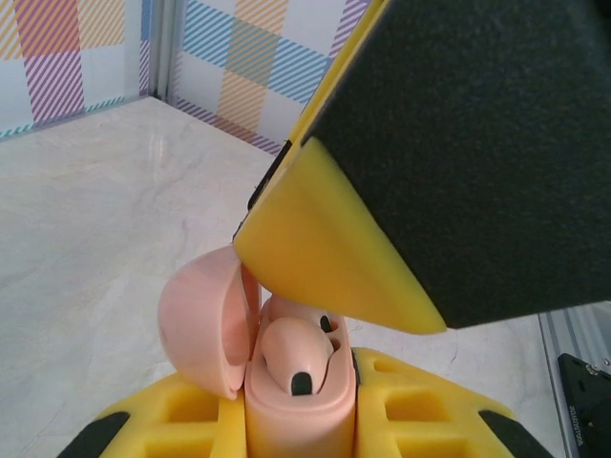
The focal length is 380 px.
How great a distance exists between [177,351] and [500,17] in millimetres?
62

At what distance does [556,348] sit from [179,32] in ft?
2.504

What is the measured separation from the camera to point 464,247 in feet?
0.160

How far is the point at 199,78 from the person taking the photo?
702 millimetres

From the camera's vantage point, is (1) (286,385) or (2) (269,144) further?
(2) (269,144)

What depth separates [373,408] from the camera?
6.0 centimetres

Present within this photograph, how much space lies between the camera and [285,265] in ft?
0.215

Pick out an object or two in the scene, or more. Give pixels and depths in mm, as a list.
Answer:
- lid (195, 324): 60 mm
- pink charging case (298, 405): 59 mm

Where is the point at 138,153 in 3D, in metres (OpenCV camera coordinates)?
(-0.226, -0.109, 0.524)

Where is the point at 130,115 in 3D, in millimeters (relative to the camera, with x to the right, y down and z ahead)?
(-271, -183, 595)

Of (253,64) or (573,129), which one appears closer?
(573,129)

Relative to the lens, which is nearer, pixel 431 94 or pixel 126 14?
pixel 431 94

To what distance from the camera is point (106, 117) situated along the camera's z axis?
0.571 meters

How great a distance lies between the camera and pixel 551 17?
36 millimetres

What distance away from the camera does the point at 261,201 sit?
0.059 meters

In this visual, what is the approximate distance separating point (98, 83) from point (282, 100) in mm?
299

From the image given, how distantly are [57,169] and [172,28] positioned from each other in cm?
35.3

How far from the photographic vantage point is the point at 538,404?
392 millimetres
